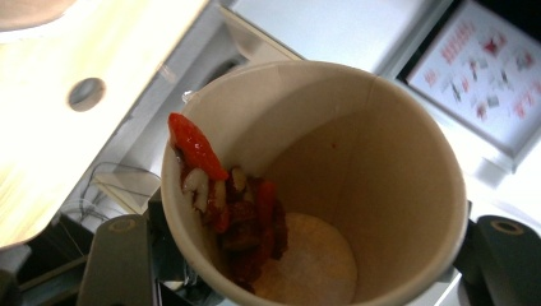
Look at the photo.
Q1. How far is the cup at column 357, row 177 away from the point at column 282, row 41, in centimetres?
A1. 144.8

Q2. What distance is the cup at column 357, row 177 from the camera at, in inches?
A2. 5.3

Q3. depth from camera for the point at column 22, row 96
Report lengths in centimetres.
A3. 27.2

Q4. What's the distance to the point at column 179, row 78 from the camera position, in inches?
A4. 63.6

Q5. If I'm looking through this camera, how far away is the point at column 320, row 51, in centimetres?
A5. 142.5

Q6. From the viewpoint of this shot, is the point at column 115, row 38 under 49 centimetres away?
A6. yes

